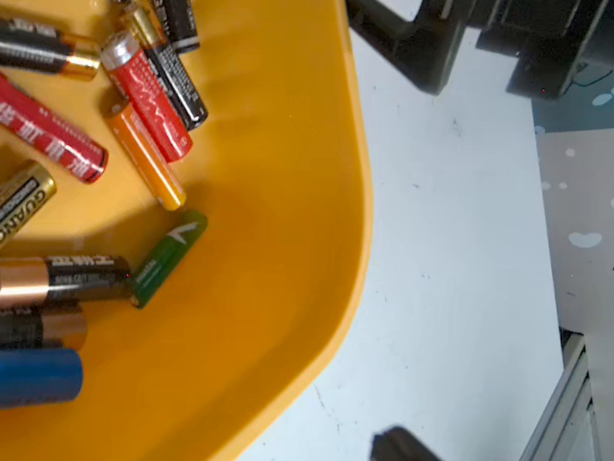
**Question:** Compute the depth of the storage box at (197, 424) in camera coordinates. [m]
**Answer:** 0.14 m

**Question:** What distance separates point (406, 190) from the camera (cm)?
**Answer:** 37 cm

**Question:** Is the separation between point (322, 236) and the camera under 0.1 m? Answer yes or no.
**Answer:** No

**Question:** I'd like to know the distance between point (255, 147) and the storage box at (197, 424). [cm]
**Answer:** 9 cm

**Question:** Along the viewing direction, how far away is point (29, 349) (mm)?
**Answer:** 133 mm

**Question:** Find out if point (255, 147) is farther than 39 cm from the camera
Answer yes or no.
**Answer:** No

